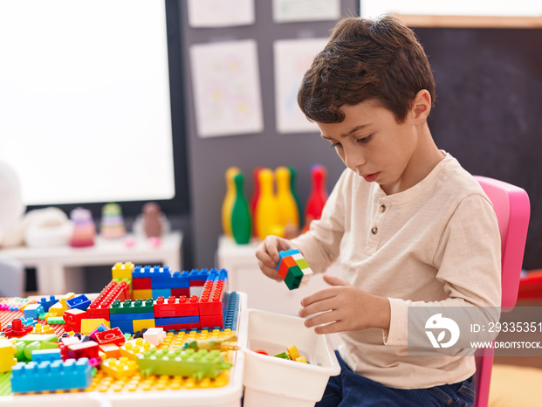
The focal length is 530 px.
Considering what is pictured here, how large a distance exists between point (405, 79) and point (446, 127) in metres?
1.22

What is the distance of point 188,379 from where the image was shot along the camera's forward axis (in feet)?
2.05

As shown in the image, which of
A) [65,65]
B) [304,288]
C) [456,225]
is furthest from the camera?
[65,65]

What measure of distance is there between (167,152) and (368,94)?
5.42ft

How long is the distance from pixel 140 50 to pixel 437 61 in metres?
1.23

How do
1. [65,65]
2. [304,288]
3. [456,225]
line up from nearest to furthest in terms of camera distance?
[456,225] < [304,288] < [65,65]

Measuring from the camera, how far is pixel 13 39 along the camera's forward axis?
2236 mm

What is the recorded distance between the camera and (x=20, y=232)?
2.11 metres

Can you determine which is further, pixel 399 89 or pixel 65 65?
pixel 65 65

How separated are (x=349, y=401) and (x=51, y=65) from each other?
6.49ft

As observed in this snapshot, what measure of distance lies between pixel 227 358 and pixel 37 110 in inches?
78.0

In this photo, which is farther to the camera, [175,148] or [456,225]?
[175,148]

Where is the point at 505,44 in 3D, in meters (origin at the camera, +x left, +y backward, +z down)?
(-0.91, -2.03, -0.61)

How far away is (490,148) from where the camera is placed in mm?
2016

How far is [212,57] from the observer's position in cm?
212

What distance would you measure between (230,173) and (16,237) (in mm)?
902

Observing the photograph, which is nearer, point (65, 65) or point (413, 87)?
point (413, 87)

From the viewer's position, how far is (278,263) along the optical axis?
2.99 feet

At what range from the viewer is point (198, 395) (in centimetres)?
59

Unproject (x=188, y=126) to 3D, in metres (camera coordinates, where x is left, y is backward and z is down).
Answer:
(0.35, -2.21, -0.32)

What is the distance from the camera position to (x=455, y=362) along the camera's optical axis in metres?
0.92

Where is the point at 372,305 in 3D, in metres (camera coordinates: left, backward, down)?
(-0.15, -0.78, 0.15)

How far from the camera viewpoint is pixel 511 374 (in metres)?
1.21
